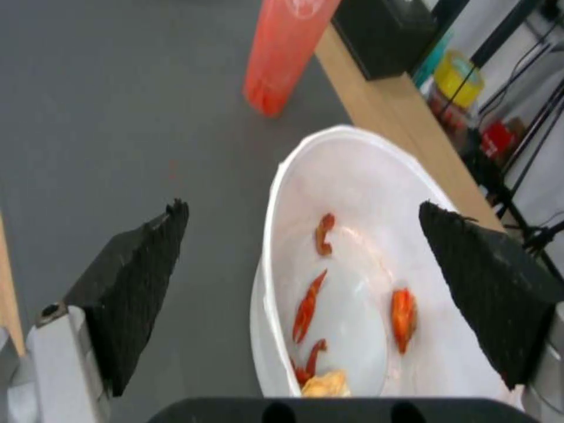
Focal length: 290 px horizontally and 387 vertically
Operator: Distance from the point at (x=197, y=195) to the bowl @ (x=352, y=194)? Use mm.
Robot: 164 millimetres.
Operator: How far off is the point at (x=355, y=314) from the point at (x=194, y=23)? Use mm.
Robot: 348 millimetres.
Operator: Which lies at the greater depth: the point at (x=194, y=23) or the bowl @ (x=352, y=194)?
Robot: The point at (x=194, y=23).
